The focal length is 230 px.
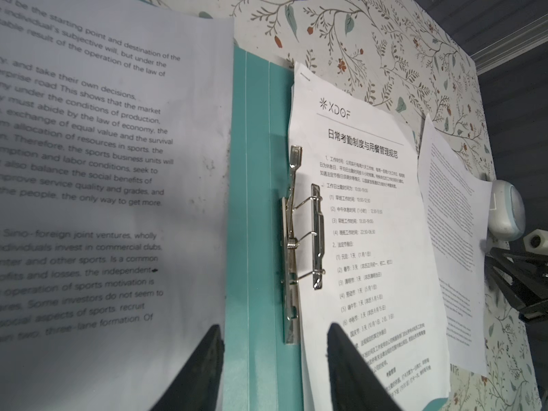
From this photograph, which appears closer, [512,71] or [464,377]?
[464,377]

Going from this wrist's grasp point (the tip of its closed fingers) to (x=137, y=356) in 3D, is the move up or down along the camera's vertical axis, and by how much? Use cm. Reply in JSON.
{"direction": "down", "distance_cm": 1.8}

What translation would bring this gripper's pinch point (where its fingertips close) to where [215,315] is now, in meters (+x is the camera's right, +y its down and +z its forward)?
(-0.032, 0.007, 0.036)

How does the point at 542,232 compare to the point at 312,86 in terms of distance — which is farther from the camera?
the point at 542,232

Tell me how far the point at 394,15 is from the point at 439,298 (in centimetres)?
37.2

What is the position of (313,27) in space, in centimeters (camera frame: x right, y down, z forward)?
(3.9, -16.6, 23.0)

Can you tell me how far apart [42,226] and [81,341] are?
5.1cm

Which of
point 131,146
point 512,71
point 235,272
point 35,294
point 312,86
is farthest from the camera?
point 512,71

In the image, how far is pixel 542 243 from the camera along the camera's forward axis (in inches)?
14.98

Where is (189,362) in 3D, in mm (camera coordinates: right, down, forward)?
(-27, 47, 73)

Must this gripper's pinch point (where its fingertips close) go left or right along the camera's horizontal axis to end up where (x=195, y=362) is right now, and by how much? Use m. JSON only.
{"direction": "left", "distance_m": 0.024}

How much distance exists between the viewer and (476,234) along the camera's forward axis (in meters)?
0.399

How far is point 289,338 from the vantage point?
16.0 cm

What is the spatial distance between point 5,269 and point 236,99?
14.6 centimetres

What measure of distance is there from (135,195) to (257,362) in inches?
4.70

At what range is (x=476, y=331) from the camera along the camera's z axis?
341 millimetres

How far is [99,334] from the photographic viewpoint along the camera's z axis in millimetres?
107

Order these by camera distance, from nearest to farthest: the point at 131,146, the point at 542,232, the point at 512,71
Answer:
the point at 131,146
the point at 542,232
the point at 512,71

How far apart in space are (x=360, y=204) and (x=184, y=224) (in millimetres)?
166

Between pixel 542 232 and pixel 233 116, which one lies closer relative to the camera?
pixel 233 116

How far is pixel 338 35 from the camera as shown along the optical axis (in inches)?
9.91

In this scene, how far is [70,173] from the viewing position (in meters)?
0.110

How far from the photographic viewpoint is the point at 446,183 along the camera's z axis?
0.357 metres

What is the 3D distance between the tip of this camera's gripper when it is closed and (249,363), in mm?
67

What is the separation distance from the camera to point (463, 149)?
42.3 centimetres

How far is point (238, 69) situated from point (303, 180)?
9.3 cm

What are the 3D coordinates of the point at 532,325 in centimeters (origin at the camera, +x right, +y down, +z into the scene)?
(57.4, 24.8, 51.1)
